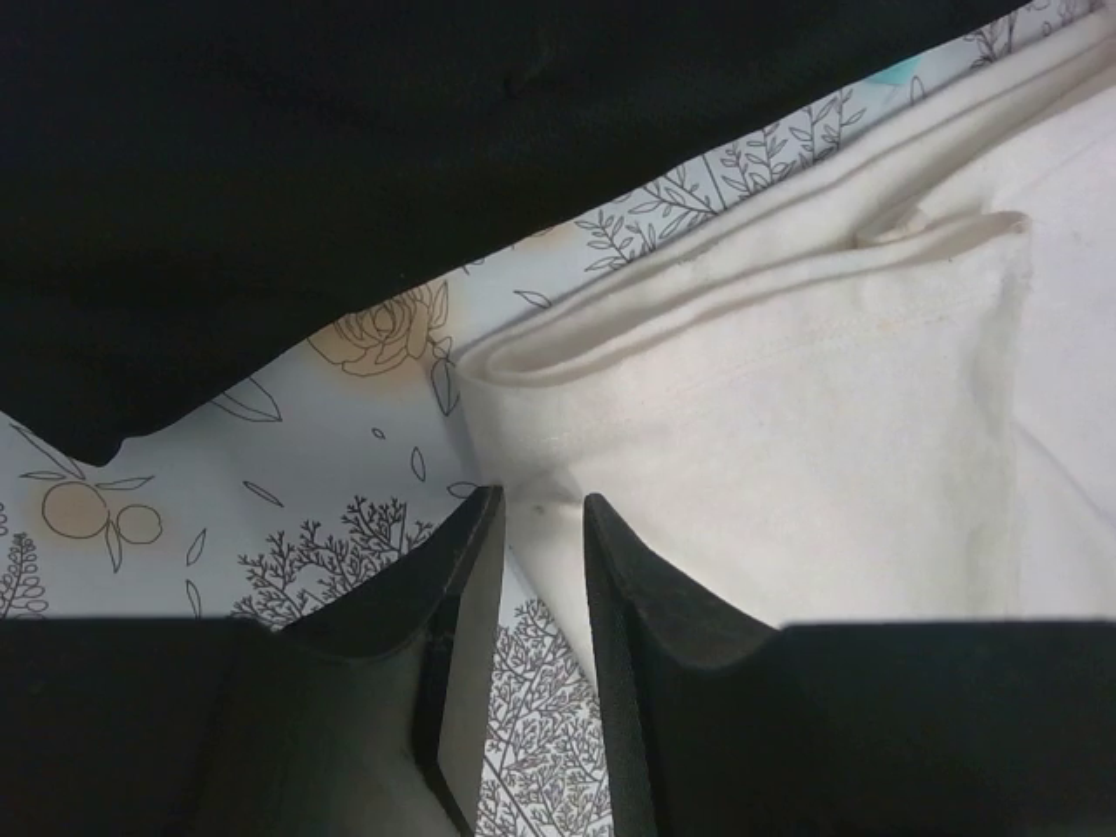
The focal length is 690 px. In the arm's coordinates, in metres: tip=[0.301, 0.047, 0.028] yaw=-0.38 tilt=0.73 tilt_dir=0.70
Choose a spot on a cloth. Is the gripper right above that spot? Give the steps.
Cloth: at (579, 387)
Going straight down, the gripper lands at: (524, 495)
Error right in the image ≈ 0.011 m
Error up in the image ≈ 0.025 m
Image right, in the arm's axes = (cos(yaw), sin(yaw)) = (cos(-0.38), sin(-0.38)) = (0.929, -0.371)
Image up, in the arm's axes = (-sin(yaw), cos(yaw)) = (0.371, 0.929)
Move = error right × image right + error up × image up = 0.011 × (0.929, -0.371) + 0.025 × (0.371, 0.929) = (0.019, 0.019) m
New position = tip + move = (0.301, 0.047) + (0.019, 0.019) = (0.320, 0.066) m
Length of the move = √(0.019² + 0.019²) = 0.027 m
Lined up (within 0.02 m)? 0.027 ≥ 0.02, so no
